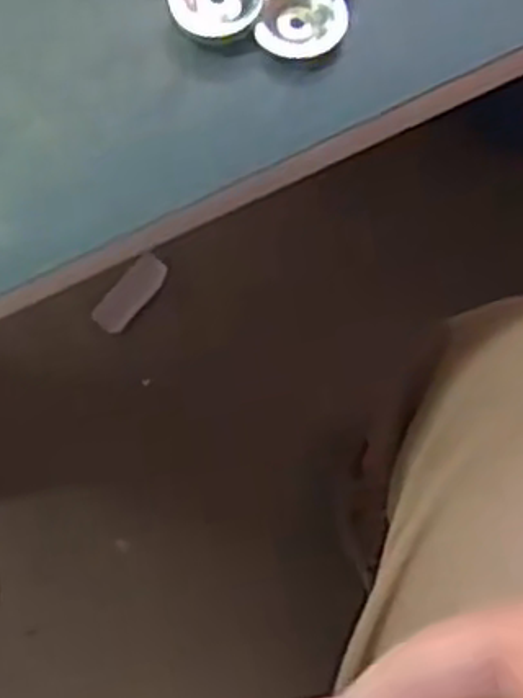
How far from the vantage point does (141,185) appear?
360 mm

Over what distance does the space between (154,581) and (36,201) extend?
0.614m

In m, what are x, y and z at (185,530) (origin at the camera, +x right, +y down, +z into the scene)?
(-0.068, 0.158, 0.925)

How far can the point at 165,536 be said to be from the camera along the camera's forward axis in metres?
0.919

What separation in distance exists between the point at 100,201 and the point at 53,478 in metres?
0.570

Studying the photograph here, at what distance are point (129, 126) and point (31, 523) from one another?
1.896 feet

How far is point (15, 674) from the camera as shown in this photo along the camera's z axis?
2.812 feet

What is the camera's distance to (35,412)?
882 millimetres

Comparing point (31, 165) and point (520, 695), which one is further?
point (31, 165)

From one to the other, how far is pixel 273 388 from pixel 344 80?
0.589 meters

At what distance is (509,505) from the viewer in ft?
1.723

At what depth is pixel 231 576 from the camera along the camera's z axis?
3.052ft

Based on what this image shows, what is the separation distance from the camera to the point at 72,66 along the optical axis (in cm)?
36.7

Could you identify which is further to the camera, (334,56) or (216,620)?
(216,620)

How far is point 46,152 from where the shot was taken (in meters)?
0.359

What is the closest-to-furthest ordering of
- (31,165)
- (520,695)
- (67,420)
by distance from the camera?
(520,695), (31,165), (67,420)

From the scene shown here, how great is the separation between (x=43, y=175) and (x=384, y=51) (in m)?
0.134

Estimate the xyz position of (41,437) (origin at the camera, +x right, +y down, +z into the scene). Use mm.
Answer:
(-189, 75, 885)

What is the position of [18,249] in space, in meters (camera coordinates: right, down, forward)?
(-0.084, -0.034, 0.348)

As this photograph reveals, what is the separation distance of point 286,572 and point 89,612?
17.7cm

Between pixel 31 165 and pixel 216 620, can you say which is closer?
pixel 31 165

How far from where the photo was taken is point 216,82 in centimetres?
37.2

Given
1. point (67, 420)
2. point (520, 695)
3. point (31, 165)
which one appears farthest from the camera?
point (67, 420)
